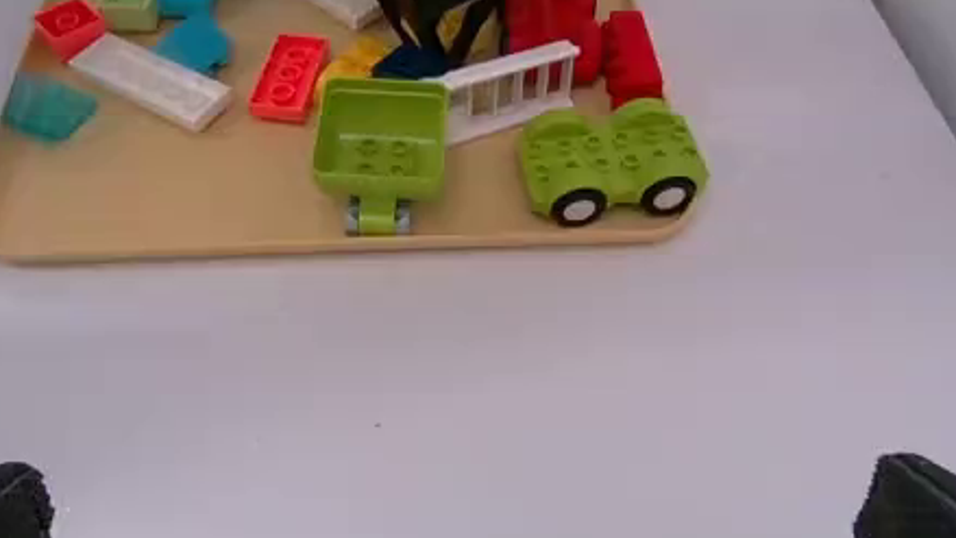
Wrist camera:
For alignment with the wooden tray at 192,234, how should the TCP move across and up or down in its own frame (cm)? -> Move the gripper 13.7 cm left and 13.6 cm down.
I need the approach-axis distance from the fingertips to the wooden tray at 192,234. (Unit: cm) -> 31.4 cm along the approach axis.
